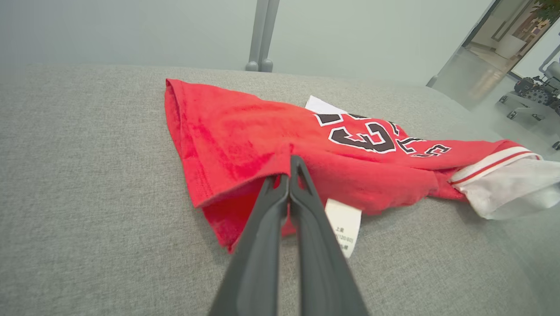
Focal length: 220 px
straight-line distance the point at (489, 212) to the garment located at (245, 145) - 10.3 in
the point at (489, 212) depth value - 8.7 in
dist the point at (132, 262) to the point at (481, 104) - 89.9 in
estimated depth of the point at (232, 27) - 21.9 in
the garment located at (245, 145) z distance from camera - 7.7 in
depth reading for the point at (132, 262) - 5.5 in
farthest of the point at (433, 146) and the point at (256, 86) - the point at (256, 86)
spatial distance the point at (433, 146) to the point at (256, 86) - 9.5 in
